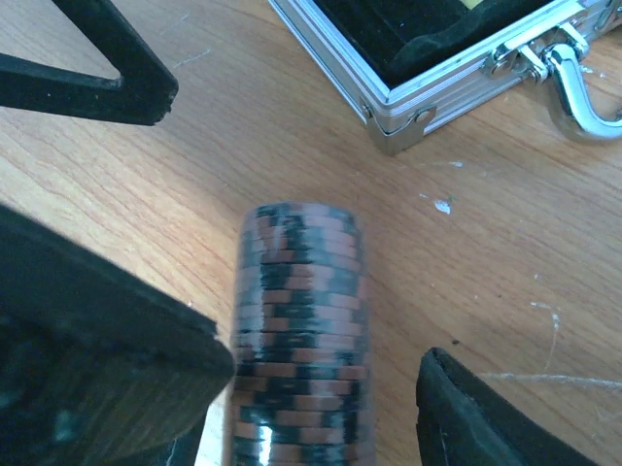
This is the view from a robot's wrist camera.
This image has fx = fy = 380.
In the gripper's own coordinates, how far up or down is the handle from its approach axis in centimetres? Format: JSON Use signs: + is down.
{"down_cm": -5.2}

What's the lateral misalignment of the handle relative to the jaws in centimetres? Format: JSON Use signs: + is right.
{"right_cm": 8.1}

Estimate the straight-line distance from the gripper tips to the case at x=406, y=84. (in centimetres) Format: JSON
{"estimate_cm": 8.6}

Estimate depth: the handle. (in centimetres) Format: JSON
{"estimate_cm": 12.0}

